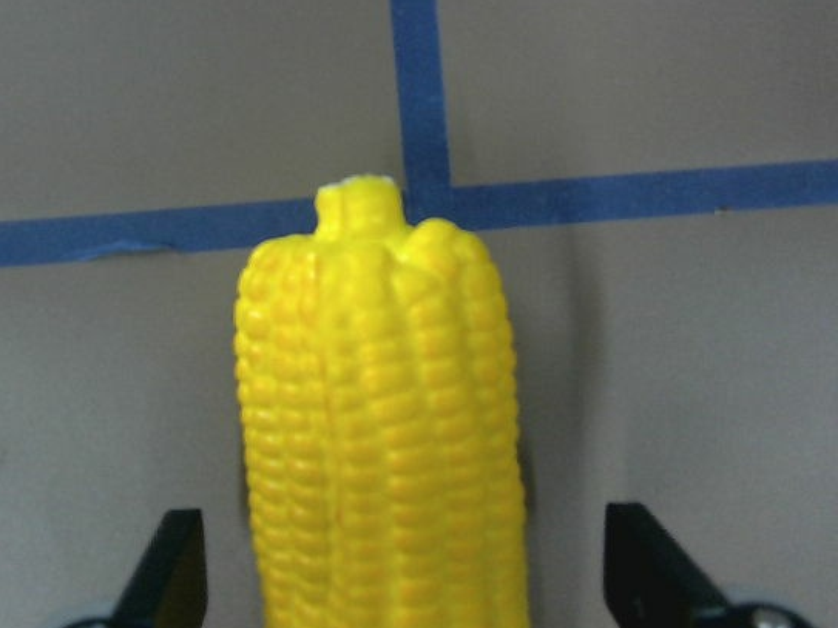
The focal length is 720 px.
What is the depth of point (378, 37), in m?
0.15
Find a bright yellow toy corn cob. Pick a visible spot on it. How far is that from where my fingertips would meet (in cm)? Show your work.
Where the fingertips would meet: at (400, 526), depth ≈ 16.0 cm
Bright yellow toy corn cob: at (377, 360), depth ≈ 10.9 cm
Forward = object depth - fingertip depth = 10.9 - 16.0 = -5.1 cm
Right of the fingertips ≈ -0.7 cm
Down from the fingertips ≈ -4.4 cm
Distance = sqrt(forward^2 + right^2 + down^2) = sqrt((-5.1)^2 + (-0.7)^2 + (-4.4)^2) = 6.8 cm
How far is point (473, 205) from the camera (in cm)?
15.6
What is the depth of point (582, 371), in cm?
15.8
